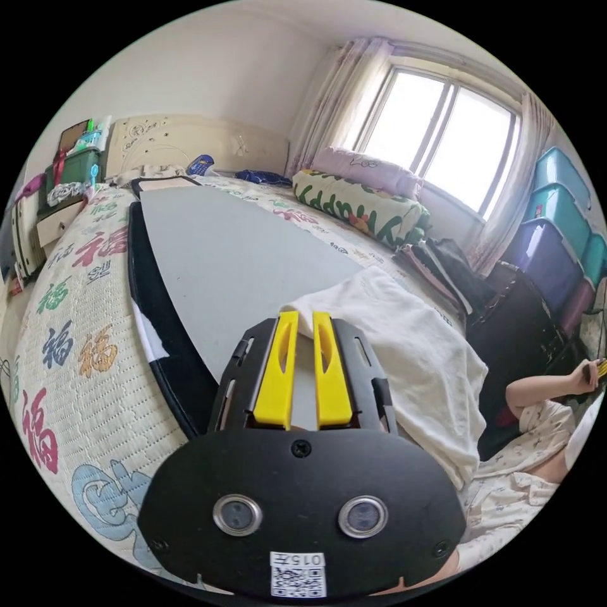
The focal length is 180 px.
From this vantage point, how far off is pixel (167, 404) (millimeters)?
134 millimeters.
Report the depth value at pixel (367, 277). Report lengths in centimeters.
37.9 centimeters.
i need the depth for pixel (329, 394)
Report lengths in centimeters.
6.9 centimeters.
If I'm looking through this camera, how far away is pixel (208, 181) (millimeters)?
1054 millimeters.
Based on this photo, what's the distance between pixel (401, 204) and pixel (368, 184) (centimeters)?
31.2 centimeters.
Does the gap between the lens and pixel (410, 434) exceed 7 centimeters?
Yes.
